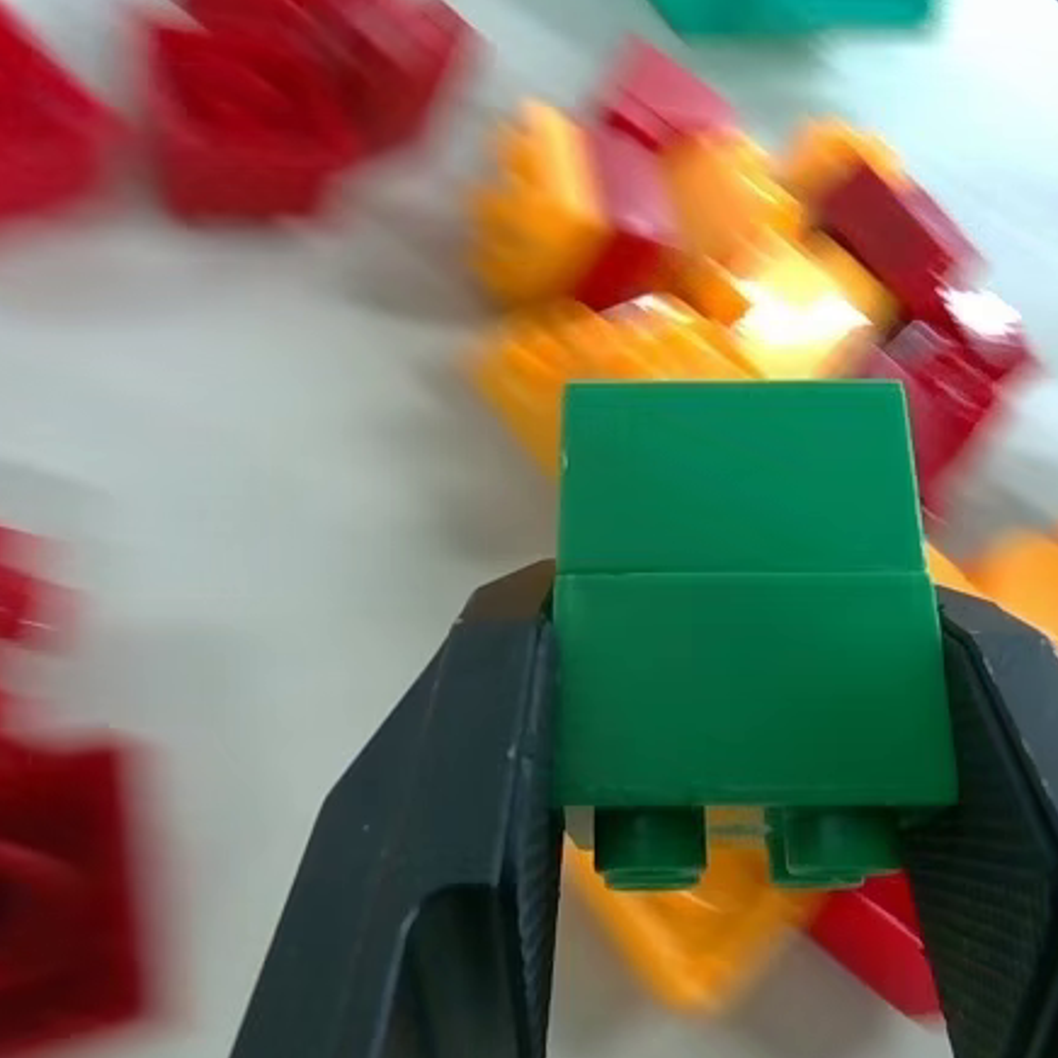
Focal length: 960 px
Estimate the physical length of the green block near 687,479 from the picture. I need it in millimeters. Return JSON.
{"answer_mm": 31}
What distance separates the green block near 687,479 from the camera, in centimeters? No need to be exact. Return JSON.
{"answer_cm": 8}
